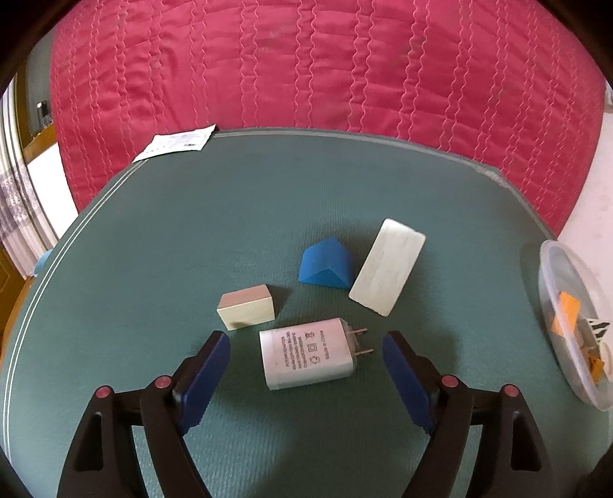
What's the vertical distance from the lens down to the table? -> 5 inches
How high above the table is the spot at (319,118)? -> 1 inch
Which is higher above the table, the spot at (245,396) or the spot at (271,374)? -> the spot at (271,374)
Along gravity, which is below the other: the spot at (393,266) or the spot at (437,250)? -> the spot at (437,250)
